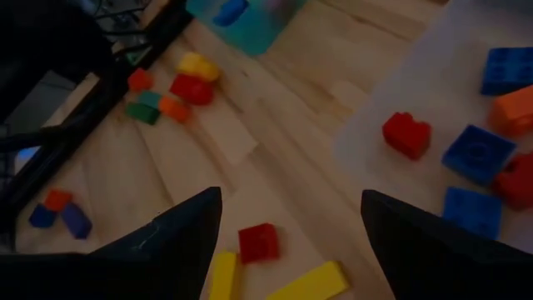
In an unmirrored copy of the camera image, which side of the chunky yellow block @ column 195, row 66 would the red block @ column 405, row 132 appear on: right or left? Answer: Right.
If you flipped this picture across its horizontal axis, on which side of the chunky yellow block @ column 195, row 66 would the red block @ column 405, row 132 be: left or right? Answer: Right.
